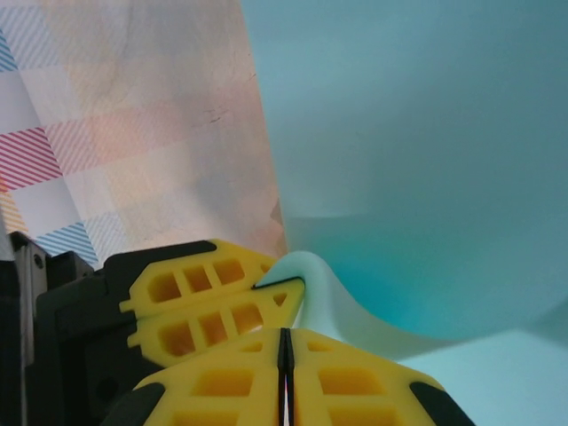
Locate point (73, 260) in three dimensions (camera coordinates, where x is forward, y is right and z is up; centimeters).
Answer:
(14.3, -8.6, -1.9)

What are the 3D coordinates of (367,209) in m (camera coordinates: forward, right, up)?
(0.104, 0.026, 0.002)

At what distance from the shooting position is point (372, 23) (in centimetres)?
8.1

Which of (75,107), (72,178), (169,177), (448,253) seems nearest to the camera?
(448,253)

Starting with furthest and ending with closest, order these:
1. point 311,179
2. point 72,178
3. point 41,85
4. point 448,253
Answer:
point 72,178 > point 41,85 > point 311,179 > point 448,253

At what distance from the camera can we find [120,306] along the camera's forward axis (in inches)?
4.25

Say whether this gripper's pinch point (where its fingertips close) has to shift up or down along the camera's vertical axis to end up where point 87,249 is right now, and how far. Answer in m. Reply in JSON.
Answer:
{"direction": "down", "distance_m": 0.032}

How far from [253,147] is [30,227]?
0.615 m

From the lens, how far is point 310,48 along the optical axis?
0.098 meters

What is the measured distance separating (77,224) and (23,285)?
0.596 m

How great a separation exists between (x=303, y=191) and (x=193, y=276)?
0.164 ft

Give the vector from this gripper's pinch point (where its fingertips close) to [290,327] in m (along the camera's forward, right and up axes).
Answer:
(0.030, 0.002, -0.005)

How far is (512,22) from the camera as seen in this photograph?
62 millimetres

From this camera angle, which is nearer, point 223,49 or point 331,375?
point 331,375

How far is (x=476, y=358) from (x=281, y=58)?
0.103m

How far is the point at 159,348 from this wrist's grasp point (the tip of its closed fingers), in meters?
0.039

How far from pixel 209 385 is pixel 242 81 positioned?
0.099 m

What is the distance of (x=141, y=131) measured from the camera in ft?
0.720

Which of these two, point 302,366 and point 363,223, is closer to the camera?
point 302,366

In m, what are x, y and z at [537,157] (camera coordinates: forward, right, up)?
(0.067, 0.050, 0.011)

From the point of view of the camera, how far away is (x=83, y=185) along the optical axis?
0.443m

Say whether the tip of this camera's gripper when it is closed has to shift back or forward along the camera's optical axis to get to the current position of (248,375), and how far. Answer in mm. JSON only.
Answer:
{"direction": "back", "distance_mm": 25}

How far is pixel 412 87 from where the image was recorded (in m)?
0.080

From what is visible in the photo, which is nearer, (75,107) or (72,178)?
(75,107)

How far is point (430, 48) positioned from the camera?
0.074m

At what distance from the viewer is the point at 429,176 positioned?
0.085 metres
